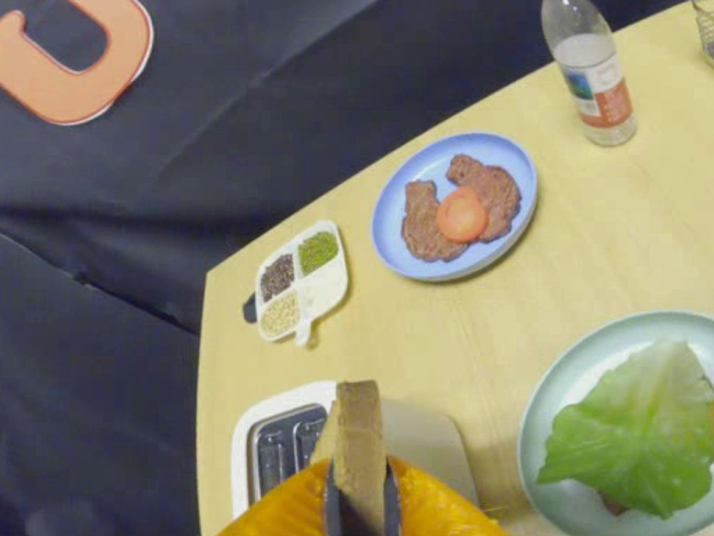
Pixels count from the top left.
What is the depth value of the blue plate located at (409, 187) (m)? around 0.55 meters
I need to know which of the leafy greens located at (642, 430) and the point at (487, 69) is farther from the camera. the point at (487, 69)
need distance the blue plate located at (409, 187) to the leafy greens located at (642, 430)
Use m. around 0.41 meters
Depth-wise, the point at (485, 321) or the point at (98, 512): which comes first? the point at (485, 321)
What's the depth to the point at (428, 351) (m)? around 0.44 meters
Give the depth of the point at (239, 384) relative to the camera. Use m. around 0.58 meters
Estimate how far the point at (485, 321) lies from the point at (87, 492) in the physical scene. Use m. around 0.88 meters
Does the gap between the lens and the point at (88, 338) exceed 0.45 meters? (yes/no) yes
